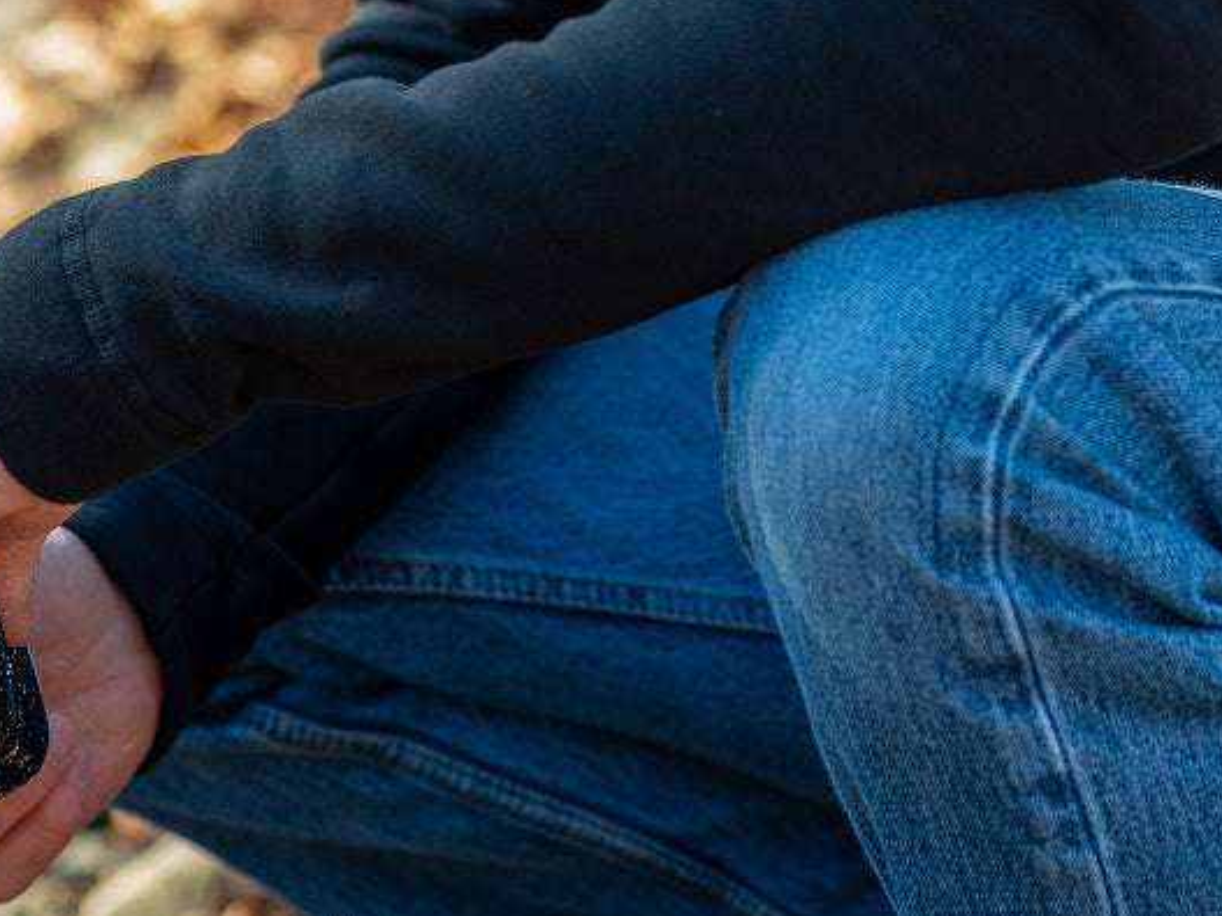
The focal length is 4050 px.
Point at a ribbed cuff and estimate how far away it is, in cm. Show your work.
Position in the image: (52, 362)
Endpoints: (1, 240), (100, 490)
Apparent size = √((100 - 1)² + (490 - 240)²) = 269 px
Actual size ≈ 9.5 cm
Depth = focal length · actual size / apparent size = 4050 · 9.5 / 269 = 143.0 cm
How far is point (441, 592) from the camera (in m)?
1.717
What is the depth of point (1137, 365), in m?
1.377
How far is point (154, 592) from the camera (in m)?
1.654
